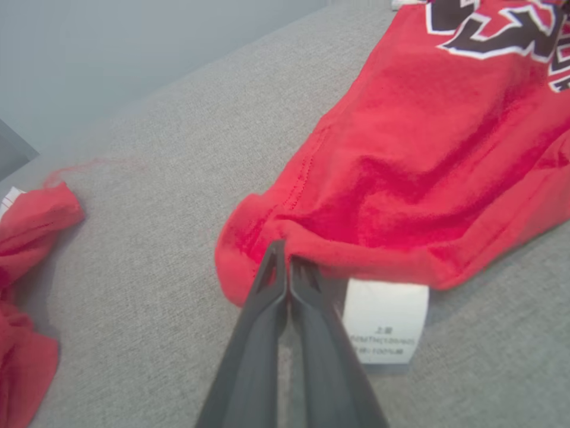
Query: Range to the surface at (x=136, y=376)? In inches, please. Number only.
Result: 5.5
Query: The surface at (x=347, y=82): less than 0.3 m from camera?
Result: Yes
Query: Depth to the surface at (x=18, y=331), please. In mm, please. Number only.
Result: 145
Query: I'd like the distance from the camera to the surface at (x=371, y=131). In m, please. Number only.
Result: 0.133
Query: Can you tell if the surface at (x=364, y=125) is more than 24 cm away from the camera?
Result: No
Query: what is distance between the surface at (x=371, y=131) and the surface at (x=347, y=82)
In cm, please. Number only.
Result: 10.1
